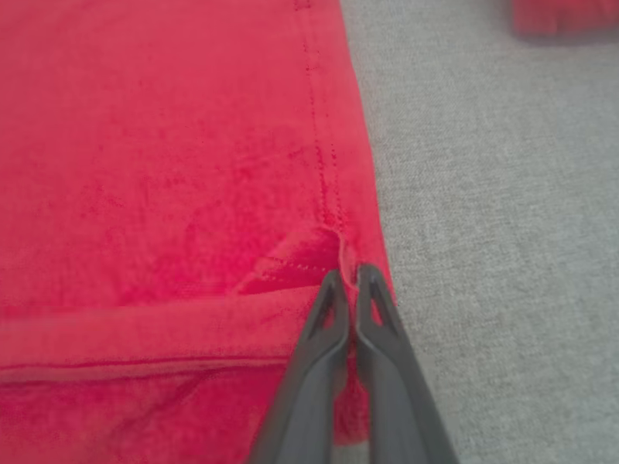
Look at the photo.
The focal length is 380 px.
Depth-wise, point [531, 331] or point [453, 55]: which comes first?

point [531, 331]

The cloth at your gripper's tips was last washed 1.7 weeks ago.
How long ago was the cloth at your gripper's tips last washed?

1.7 weeks ago

Find the depth of the red jersey at [124, 167]. (in mm)

127

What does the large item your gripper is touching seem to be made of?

Soft fabric

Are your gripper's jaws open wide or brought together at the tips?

The jaws are brought together at the tips, pinching a bit of the cloth.

Give me the direct distance from the red jersey at [124, 167] to point [470, 267]. (in mm)

113

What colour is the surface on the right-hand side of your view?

Grey

